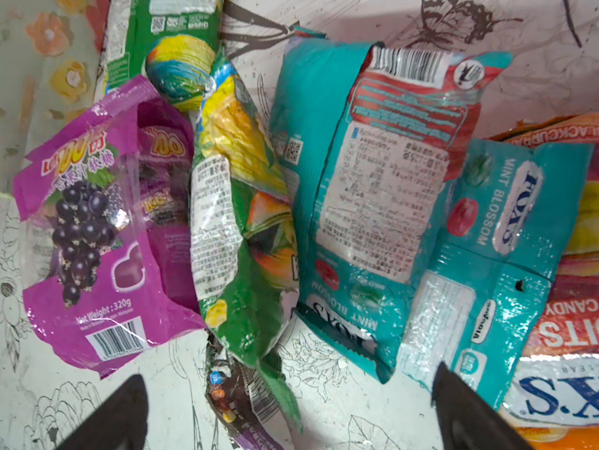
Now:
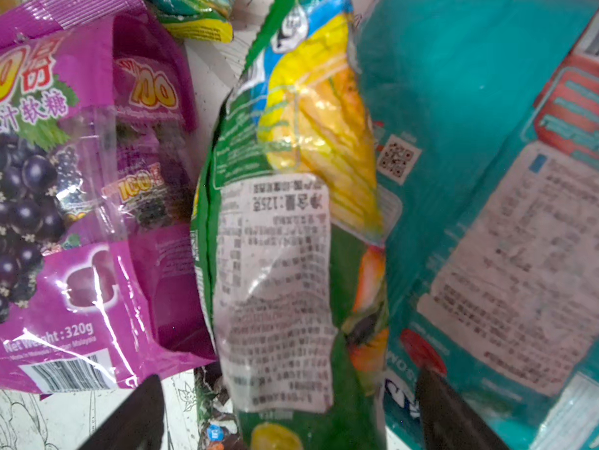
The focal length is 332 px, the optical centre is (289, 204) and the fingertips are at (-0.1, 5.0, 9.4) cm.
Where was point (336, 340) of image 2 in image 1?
[242, 243]
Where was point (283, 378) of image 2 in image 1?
[221, 276]
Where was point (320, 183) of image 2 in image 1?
[224, 157]
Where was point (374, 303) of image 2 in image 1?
[264, 223]
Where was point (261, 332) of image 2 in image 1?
[207, 250]
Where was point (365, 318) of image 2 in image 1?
[259, 232]
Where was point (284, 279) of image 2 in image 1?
[214, 215]
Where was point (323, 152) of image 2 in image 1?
[226, 143]
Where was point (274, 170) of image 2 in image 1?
[205, 158]
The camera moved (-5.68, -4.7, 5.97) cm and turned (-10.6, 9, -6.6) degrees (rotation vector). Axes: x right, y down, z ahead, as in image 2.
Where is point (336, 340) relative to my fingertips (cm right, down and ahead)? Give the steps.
Same point in image 1: (242, 243)
Lens distortion: small
Corrected for the turn = (242, 243) rotated by (10.6, -9, 6.6) degrees = (187, 173)
Shift in y = 173 − 340 = -167 px
Pixels from centre = 173 − 204 = -31 px
Depth = (focal length × move down − pixels from centre × move ahead) ÷ shift = (332 × (-4.7) − (-31) × 5.97) ÷ (-167) = (-1560.4 − (-185.07)) ÷ (-167) = -1375.33 ÷ (-167) = 8.2 cm
Right of the camera ≈ 1.2 cm
Down from the camera ≈ 3.2 cm
Offset = (right, down, depth) − fingertips = (1.2, 3.2, 8.2) − (-0.1, 5.0, 9.4) = (1.3, -1.8, -1.2) cm
Would the fingertips close on that exact spot? no
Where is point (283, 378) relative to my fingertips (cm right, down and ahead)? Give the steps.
Same point in image 1: (221, 276)
Lens distortion: small
Corrected for the turn = (221, 276) rotated by (10.6, -9, 6.6) degrees = (162, 204)
Shift in y = 204 − 378 = -174 px
Pixels from centre = 204 − 204 = 0 px
Depth = (focal length × move down − pixels from centre × move ahead) ÷ shift = (332 × (-4.7) − 0 × 5.97) ÷ (-174) = (-1560.4 − 0) ÷ (-174) = -1560.4 ÷ (-174) = 9.0 cm
Right of the camera ≈ -0.2 cm
Down from the camera ≈ 4.4 cm
Offset = (right, down, depth) − fingertips = (-0.2, 4.4, 9.0) − (-0.1, 5.0, 9.4) = (-0.1, -0.6, -0.4) cm
Would the fingertips close on that exact spot? yes
